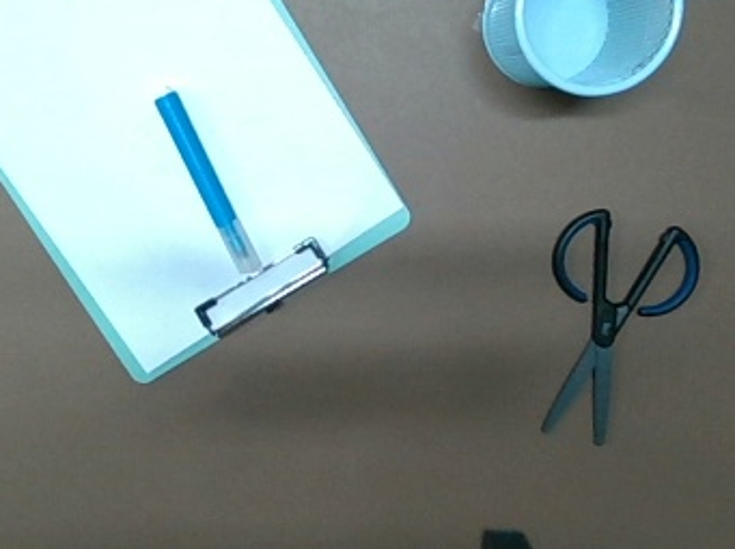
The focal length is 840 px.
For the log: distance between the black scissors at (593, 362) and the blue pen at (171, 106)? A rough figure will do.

333 mm

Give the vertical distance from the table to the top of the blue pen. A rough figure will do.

17 mm

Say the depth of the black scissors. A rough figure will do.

571 mm

